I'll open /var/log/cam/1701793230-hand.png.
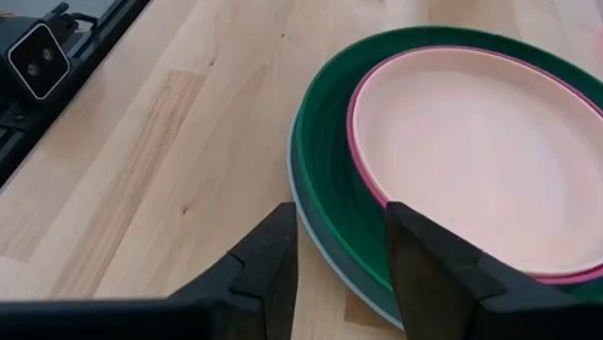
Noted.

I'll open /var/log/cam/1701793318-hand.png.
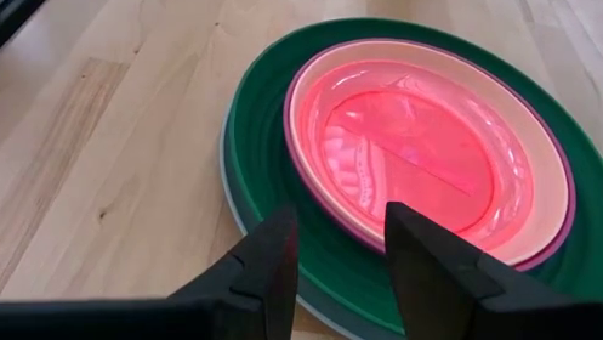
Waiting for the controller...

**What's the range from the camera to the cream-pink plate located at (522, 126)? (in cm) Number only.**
27

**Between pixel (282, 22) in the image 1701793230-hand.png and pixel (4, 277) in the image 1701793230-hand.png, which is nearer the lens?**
pixel (4, 277) in the image 1701793230-hand.png

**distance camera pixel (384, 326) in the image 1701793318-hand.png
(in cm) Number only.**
17

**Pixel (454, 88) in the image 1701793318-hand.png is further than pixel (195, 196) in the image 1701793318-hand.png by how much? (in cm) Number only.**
6

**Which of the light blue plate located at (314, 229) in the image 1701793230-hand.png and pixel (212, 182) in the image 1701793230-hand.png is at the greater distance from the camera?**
pixel (212, 182) in the image 1701793230-hand.png

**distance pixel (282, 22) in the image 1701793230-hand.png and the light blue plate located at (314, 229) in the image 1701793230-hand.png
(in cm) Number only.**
24

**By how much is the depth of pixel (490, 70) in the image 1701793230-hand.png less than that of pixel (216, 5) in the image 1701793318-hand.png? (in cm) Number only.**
6

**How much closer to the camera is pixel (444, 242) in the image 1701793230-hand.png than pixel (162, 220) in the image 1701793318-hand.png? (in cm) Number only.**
15

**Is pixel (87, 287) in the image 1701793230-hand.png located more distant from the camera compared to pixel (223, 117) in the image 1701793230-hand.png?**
No.

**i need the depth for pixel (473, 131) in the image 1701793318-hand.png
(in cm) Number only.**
28

